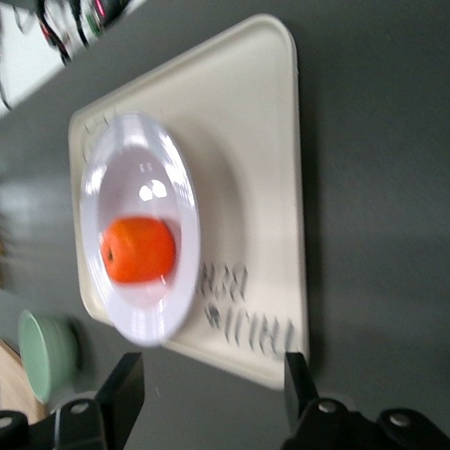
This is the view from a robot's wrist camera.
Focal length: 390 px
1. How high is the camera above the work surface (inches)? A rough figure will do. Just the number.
9
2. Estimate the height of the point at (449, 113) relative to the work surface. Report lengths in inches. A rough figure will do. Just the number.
0
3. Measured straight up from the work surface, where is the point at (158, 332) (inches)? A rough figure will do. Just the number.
1
